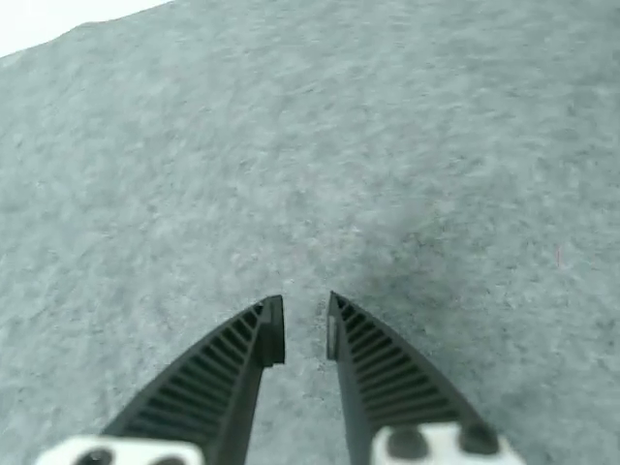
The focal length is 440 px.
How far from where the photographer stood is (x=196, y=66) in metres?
0.374

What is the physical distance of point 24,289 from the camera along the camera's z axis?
0.969 ft

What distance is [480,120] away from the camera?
0.993 ft

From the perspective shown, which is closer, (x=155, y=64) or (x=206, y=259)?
(x=206, y=259)

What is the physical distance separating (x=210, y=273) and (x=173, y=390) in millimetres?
192

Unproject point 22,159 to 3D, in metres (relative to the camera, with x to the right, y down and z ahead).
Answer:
(-0.231, -0.060, 0.354)

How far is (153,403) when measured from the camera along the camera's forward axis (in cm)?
8.9

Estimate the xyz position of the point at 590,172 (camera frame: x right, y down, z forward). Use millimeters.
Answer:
(175, -38, 272)

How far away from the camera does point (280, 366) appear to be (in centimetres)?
24.6

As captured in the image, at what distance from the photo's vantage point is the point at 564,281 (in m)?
0.245

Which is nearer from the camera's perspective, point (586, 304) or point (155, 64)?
point (586, 304)

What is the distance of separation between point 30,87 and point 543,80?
0.427 m

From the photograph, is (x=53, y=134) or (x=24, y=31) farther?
(x=24, y=31)

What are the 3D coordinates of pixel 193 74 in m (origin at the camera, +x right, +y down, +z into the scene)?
(-0.097, -0.135, 0.371)

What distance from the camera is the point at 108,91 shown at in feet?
1.235

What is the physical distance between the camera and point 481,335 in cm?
23.8

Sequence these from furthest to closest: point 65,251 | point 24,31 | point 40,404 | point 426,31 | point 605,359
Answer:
point 24,31
point 426,31
point 65,251
point 40,404
point 605,359

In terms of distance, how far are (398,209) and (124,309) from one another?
185mm

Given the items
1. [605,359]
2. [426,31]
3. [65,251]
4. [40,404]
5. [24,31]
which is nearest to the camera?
[605,359]

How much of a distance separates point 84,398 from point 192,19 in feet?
1.084

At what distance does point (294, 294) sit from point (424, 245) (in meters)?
0.084

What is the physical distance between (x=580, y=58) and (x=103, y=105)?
0.373 meters

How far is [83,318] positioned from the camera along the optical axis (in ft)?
0.910
